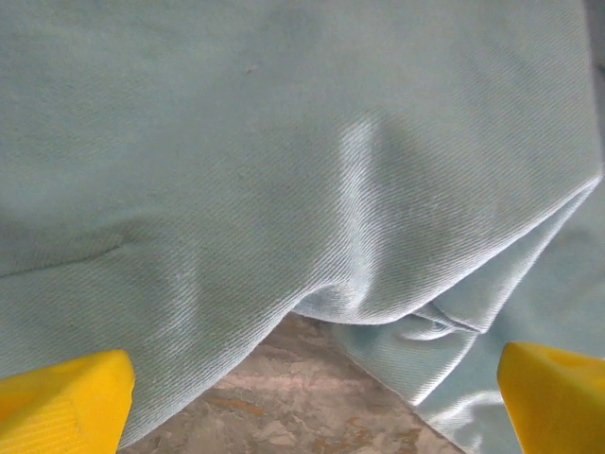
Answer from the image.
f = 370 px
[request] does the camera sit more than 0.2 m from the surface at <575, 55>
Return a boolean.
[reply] false
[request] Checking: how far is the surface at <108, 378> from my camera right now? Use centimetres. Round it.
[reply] Roughly 8 cm from the viewpoint.
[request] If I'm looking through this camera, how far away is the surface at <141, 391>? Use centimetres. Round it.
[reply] The depth is 12 cm.
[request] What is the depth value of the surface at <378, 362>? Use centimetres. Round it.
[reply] Looks like 18 cm.
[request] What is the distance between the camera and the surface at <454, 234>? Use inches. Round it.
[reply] It's about 5 in away.
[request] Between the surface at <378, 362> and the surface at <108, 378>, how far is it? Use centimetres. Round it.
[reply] ~13 cm
